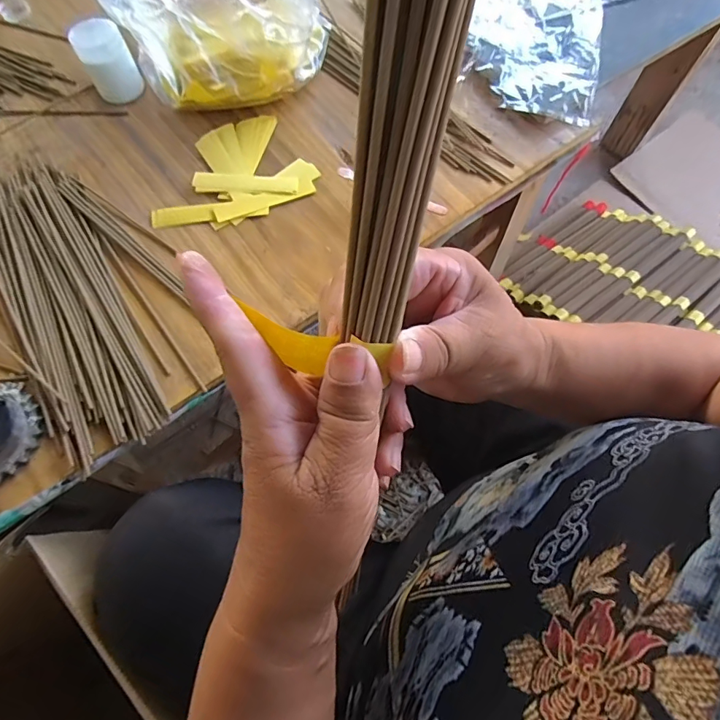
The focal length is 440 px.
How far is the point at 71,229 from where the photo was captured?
0.462m

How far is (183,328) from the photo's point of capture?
433mm

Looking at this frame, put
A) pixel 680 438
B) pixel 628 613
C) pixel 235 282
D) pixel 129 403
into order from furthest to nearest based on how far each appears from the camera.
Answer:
pixel 235 282 > pixel 129 403 > pixel 680 438 > pixel 628 613

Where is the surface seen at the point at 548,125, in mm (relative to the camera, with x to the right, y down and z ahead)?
(219, -271, 510)

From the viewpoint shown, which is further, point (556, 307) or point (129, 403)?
point (556, 307)

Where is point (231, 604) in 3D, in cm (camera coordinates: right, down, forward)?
(-4.8, 9.2, 16.8)

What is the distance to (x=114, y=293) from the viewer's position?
1.444 ft

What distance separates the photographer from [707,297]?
2.389 ft

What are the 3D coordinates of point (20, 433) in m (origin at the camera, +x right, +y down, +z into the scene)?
(-0.292, 0.063, 0.382)

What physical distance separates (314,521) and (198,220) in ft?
1.361

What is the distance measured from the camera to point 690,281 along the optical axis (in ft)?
2.446

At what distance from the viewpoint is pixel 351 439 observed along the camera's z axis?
6.10 inches

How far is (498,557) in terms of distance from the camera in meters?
0.209

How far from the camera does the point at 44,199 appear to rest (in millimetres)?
473

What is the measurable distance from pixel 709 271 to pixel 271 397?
2.864 ft

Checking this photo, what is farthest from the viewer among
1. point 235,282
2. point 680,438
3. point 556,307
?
point 556,307

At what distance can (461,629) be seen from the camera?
7.36 inches

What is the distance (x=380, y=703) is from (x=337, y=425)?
137 mm

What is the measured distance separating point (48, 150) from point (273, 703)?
59.7cm

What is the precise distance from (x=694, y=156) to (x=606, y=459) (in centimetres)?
112.9

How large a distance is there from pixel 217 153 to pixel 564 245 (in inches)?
27.06

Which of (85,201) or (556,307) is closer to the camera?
(85,201)

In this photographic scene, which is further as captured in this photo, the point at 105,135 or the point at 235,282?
the point at 105,135
